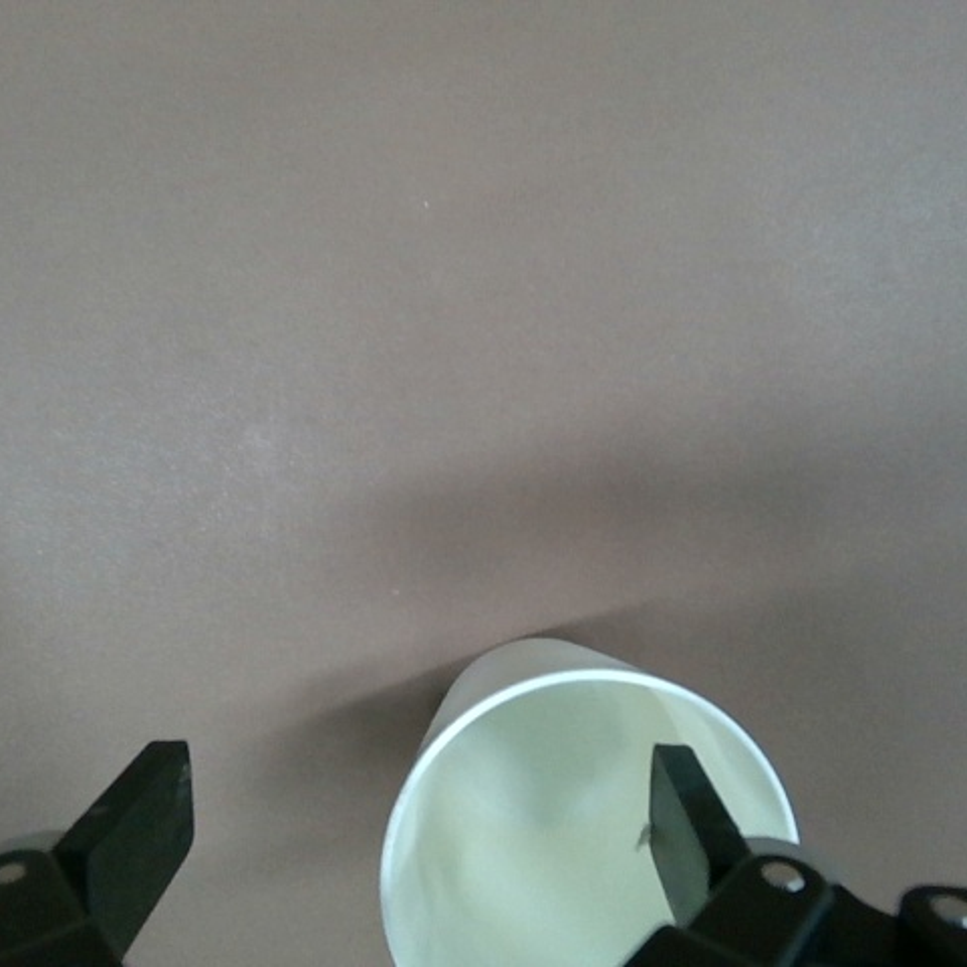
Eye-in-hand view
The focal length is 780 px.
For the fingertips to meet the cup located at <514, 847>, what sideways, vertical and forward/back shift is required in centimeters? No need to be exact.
2 to the right; 4 down; 4 forward

